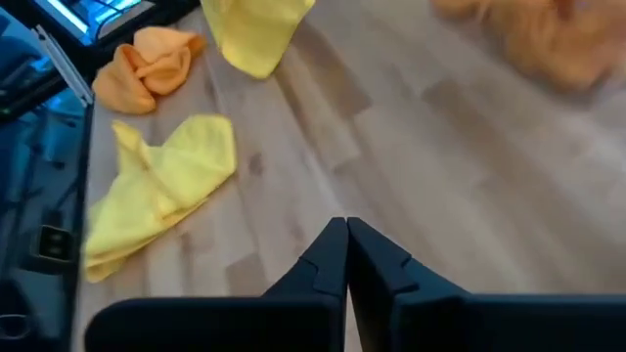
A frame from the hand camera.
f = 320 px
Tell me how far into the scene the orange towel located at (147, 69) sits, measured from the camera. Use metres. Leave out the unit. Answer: 0.484
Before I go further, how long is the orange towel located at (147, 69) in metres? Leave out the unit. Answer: 0.187
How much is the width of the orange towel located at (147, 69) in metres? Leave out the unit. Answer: 0.093
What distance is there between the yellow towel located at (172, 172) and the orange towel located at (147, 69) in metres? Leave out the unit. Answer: 0.211
